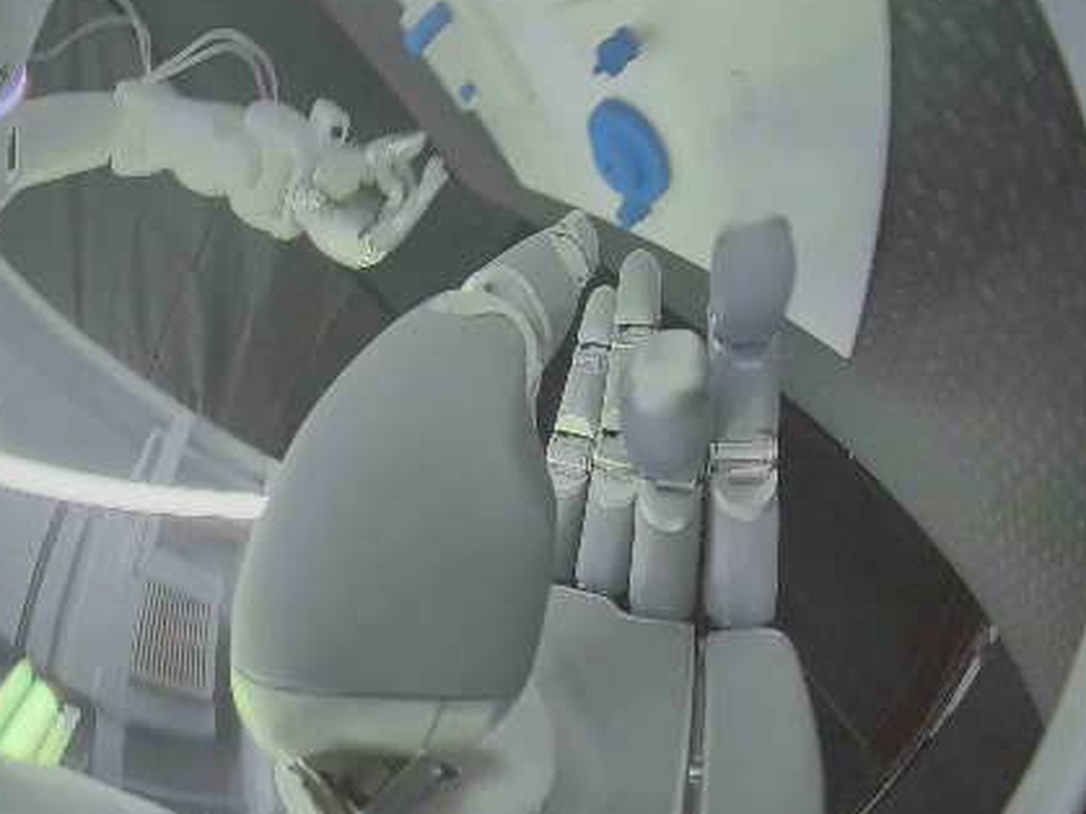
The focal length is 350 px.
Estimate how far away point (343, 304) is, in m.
1.196
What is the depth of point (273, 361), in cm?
112.0
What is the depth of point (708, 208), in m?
0.179
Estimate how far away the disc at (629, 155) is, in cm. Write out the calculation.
Actual size ≈ 5.7 cm
Edges: (606, 103), (651, 202)
Size in pixels = √((651 − 606)² + (202 − 103)²) = 109 px
Distance = focal length × actual size / size in pixels = 350 × 5.7 / 109 = 18.3 cm
